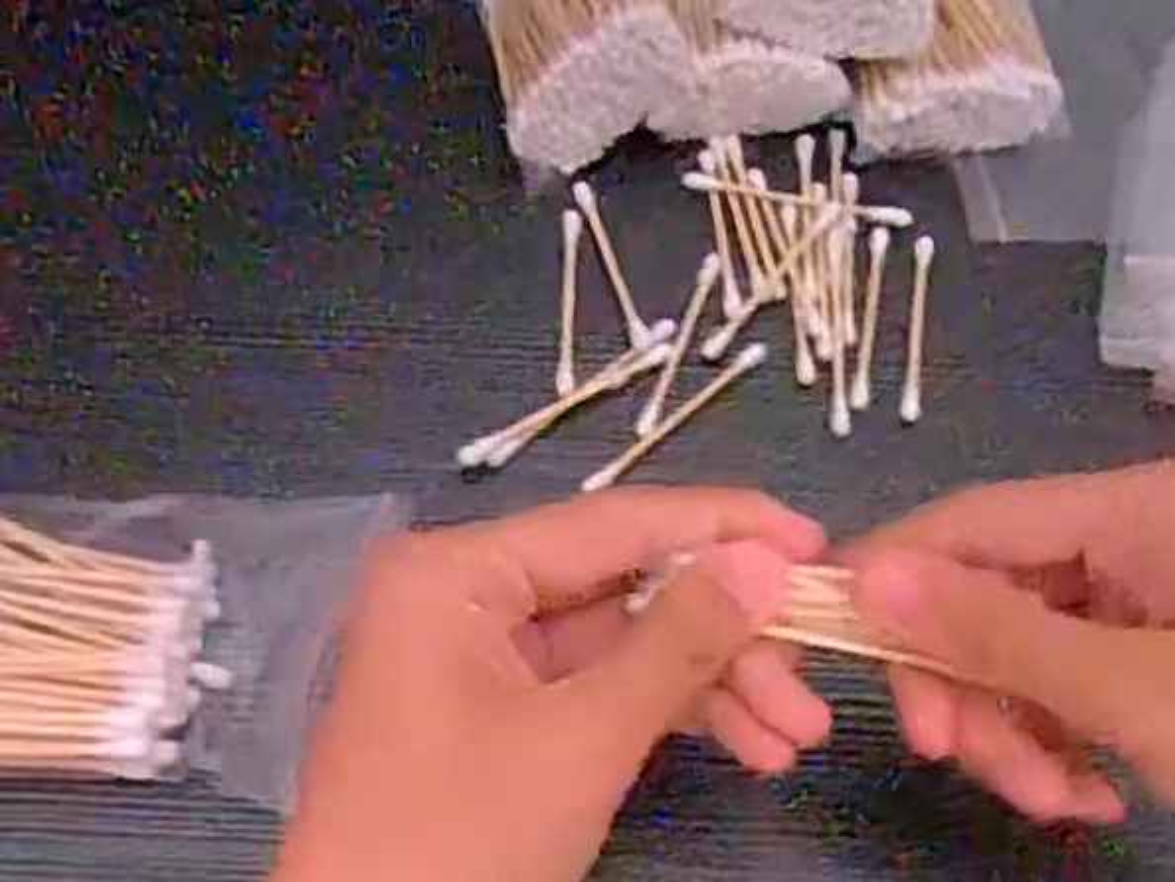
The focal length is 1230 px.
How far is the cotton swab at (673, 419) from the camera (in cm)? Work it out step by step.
Edge pixels: (586, 492), (766, 345)
True size ≈ 6.2 cm
Apparent size = √((766 - 586)² + (492 - 345)²) = 232 px
Distance from the camera = focal length · true size / apparent size = 1230 · 6.2 / 232 = 32.9 cm
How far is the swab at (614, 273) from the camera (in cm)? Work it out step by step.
Edge pixels: (578, 180), (642, 343)
True size ≈ 5.1 cm
Apparent size = √((642 - 578)² + (343 - 180)²) = 175 px
Distance from the camera = focal length · true size / apparent size = 1230 · 5.1 / 175 = 35.8 cm
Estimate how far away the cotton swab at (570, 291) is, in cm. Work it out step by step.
Edge pixels: (572, 209), (565, 394)
True size ≈ 5.3 cm
Apparent size = √((572 - 565)² + (394 - 209)²) = 185 px
Distance from the camera = focal length · true size / apparent size = 1230 · 5.3 / 185 = 35.2 cm
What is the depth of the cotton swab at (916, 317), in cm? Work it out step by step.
Edge pixels: (925, 233), (909, 424)
True size ≈ 5.5 cm
Apparent size = √((925 - 909)² + (424 - 233)²) = 192 px
Distance from the camera = focal length · true size / apparent size = 1230 · 5.5 / 192 = 35.2 cm
